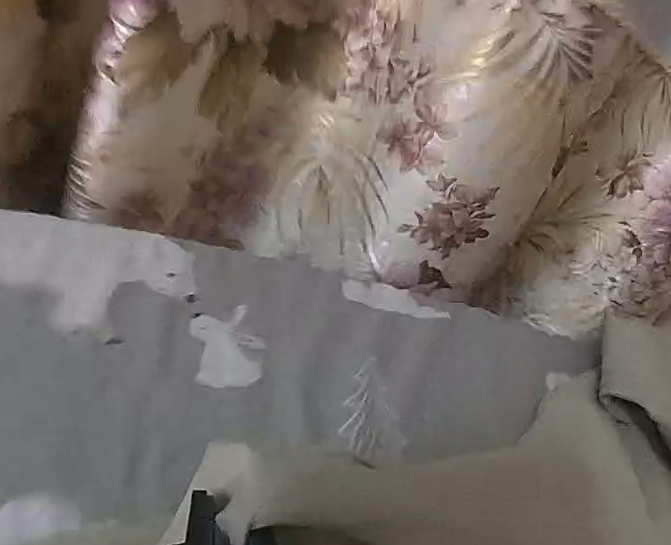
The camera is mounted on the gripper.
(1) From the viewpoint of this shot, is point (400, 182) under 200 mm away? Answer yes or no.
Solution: No
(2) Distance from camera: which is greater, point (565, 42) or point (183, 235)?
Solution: Point (183, 235)
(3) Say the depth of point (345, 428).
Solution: About 280 mm
